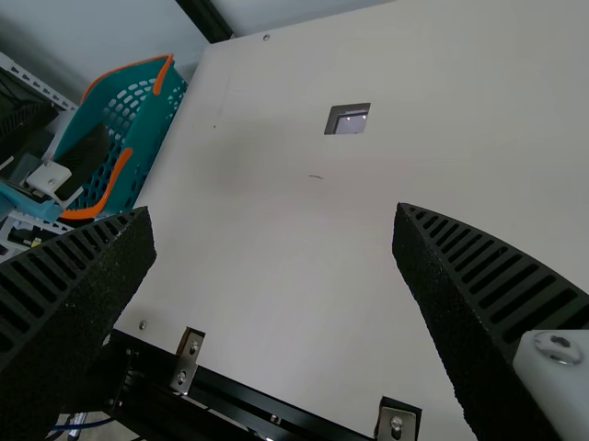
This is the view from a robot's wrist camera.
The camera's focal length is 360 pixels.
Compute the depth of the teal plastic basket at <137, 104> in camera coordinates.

About 891 millimeters

